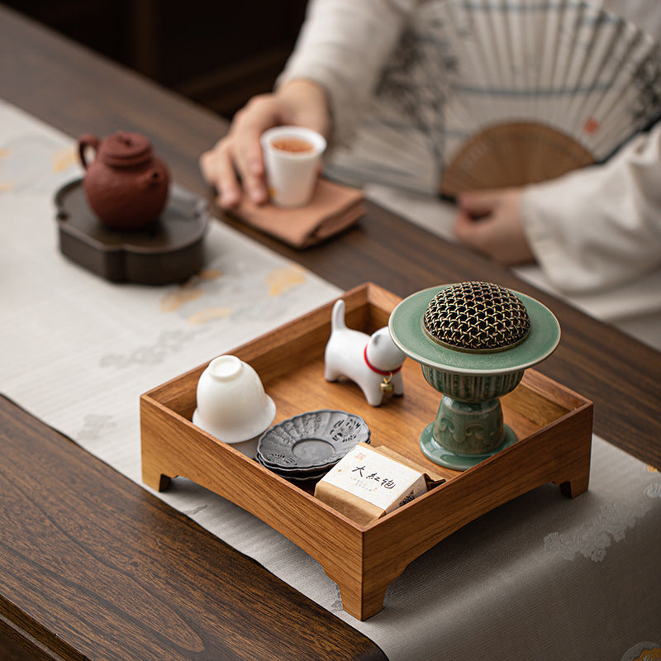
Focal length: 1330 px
Checking: how far is the wooden serving tray at [388, 425] from my camera right now?
A: 1071mm
B: 750mm
C: 525mm
D: 1529mm
A: 1071mm
How broad is the white porcelain teacup at [233, 403]?
A: 32mm
B: 59mm
B: 59mm
Can I get the width of the carved celadon stand?
A: 245mm
B: 72mm
C: 133mm
D: 452mm
C: 133mm
I'm curious how long the lotus shaped saucer at [311, 443] is.
A: 88mm
B: 176mm
A: 88mm
